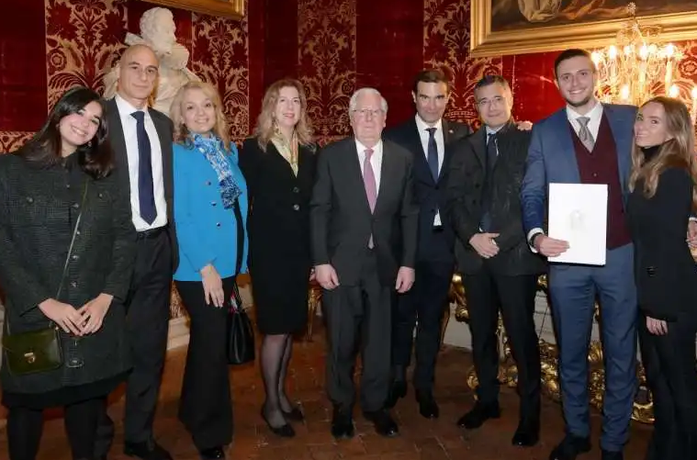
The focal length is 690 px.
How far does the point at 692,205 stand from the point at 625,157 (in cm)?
36

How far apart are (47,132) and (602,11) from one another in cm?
386

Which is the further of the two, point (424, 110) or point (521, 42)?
point (521, 42)

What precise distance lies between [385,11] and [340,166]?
298 centimetres

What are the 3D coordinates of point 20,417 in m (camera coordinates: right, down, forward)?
(-1.29, 0.74, 2.72)

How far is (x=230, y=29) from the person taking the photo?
240 inches

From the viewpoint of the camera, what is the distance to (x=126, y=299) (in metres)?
2.97

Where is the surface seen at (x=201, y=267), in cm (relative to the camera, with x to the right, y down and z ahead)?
(-69, 18, 327)

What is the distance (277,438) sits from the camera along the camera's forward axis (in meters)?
3.78

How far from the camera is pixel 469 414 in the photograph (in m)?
3.97

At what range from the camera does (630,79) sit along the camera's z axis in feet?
14.4

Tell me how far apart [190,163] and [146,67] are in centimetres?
48

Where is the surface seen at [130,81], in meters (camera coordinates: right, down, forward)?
(-0.98, -0.67, 3.12)

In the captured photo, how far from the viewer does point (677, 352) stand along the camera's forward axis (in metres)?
2.88

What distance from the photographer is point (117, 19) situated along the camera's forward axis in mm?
5166

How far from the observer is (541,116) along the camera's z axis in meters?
5.28

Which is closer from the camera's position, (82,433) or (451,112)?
(82,433)

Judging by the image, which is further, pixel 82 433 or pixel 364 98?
pixel 364 98

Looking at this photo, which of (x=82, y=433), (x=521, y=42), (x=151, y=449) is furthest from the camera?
(x=521, y=42)

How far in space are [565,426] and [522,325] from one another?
2.14ft

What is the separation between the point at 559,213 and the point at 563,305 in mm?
459

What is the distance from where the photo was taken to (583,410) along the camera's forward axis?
3401mm

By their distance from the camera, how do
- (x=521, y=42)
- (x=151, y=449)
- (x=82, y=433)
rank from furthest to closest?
(x=521, y=42), (x=151, y=449), (x=82, y=433)
